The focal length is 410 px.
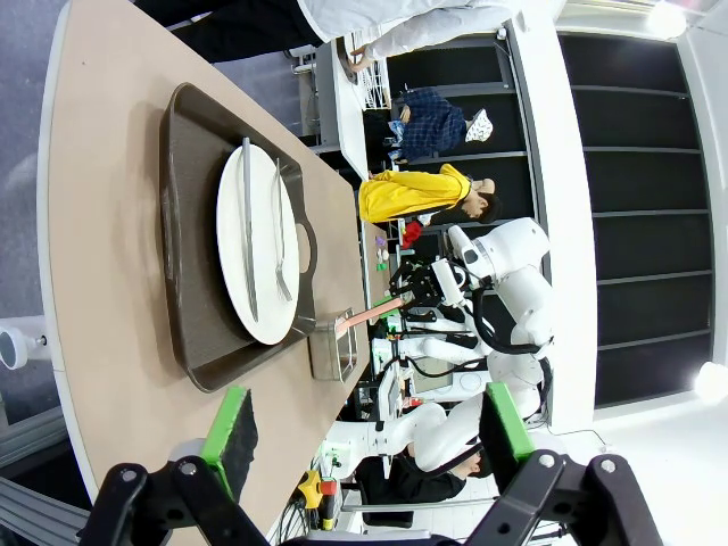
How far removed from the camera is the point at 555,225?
4.27 metres

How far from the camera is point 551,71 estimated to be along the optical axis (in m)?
4.15

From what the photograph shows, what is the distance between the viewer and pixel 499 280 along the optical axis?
2.470 ft

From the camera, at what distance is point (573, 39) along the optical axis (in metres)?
4.04

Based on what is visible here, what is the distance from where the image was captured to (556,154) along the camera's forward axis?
166.19 inches

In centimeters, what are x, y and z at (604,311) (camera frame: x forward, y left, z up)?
(419.7, -279.1, -36.6)

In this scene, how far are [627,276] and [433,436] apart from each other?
13.605 ft

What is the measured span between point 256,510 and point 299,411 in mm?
218

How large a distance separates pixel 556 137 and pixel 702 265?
8.030ft

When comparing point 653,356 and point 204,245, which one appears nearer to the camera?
point 204,245

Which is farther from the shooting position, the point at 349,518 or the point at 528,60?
the point at 528,60

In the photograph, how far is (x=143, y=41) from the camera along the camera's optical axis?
11.59 inches

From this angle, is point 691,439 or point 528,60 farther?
point 528,60

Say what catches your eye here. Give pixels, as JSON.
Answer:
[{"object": "tray", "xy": [188, 228]}]

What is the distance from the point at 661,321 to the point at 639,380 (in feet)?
2.50

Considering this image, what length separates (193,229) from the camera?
0.39 metres

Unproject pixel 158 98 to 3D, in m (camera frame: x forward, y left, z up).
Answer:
(0.326, 0.189, 0.168)

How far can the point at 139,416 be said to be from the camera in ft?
0.92
